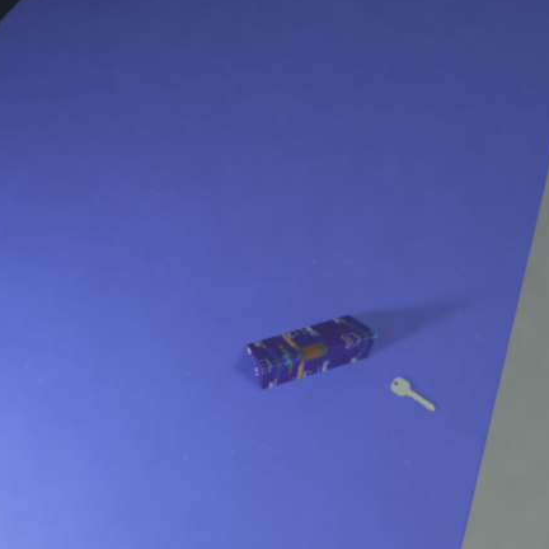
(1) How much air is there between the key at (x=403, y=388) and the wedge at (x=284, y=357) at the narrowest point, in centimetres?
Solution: About 4 cm.
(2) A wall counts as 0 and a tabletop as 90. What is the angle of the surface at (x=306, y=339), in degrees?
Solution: About 40 deg.
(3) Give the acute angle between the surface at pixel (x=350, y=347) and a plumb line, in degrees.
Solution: About 1 deg.
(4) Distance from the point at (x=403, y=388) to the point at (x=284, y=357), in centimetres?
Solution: About 14 cm.
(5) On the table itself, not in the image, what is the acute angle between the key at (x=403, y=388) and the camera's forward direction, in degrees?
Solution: About 56 deg.
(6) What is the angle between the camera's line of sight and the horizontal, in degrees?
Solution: About 60 deg.
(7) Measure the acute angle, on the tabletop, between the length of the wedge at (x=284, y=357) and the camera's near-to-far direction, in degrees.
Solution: About 69 deg.
